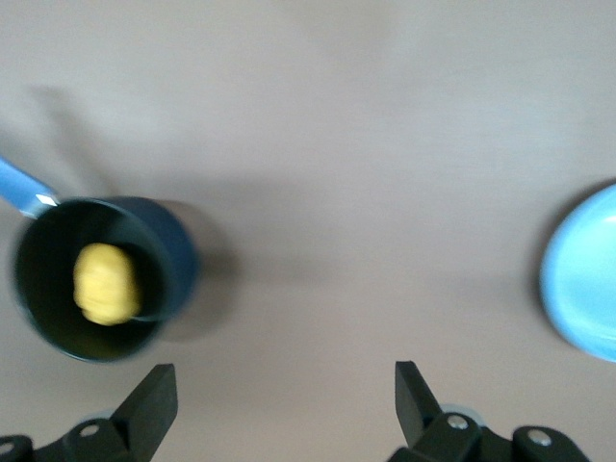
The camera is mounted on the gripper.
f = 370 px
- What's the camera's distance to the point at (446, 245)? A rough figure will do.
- About 16 inches.
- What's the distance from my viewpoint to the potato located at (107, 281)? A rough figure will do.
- Depth: 16 inches.
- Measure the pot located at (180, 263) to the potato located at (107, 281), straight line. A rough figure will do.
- The distance is about 3 inches.
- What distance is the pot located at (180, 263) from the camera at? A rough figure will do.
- That's 15 inches.
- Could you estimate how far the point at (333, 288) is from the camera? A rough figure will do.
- Estimated at 17 inches.
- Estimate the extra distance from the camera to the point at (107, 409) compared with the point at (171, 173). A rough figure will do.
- It's 3 inches farther away.
